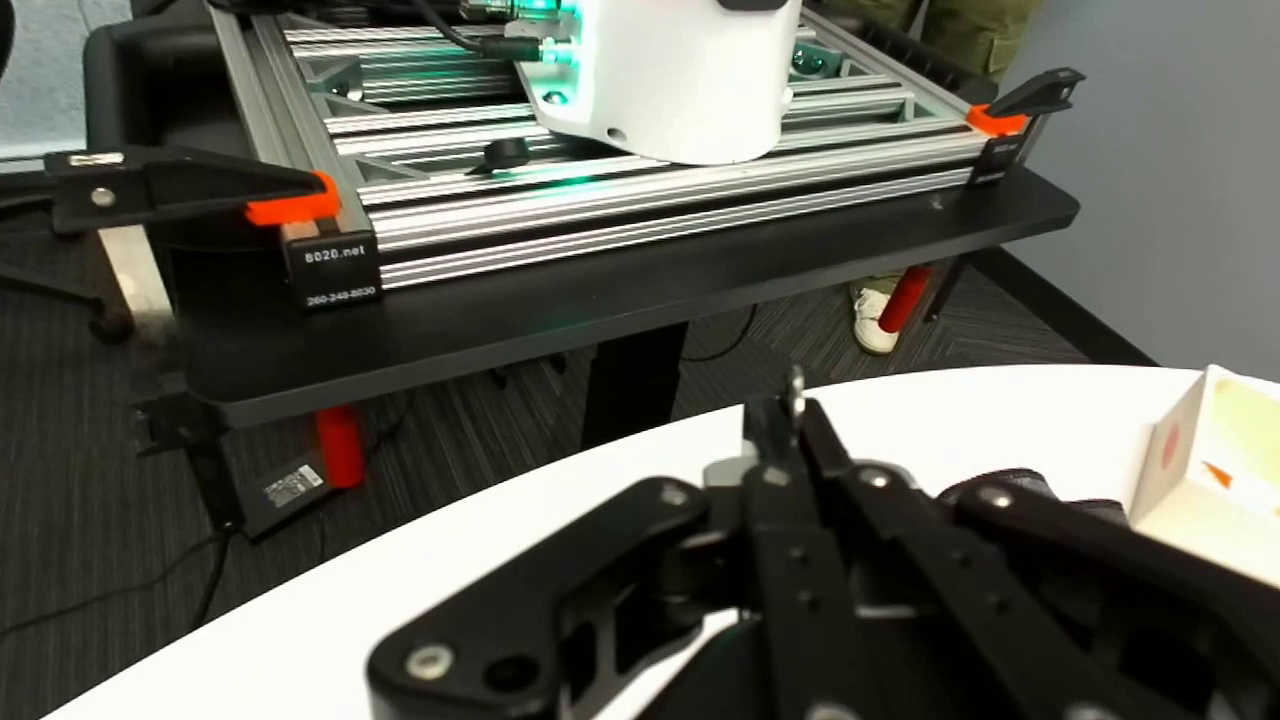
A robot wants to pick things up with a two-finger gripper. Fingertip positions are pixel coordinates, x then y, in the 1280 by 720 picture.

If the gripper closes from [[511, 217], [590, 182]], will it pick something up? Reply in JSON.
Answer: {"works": false, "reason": "misses"}

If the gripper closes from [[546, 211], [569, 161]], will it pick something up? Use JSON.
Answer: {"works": false, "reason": "misses"}

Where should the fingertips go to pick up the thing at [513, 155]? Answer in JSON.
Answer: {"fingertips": [[465, 193], [540, 157]]}

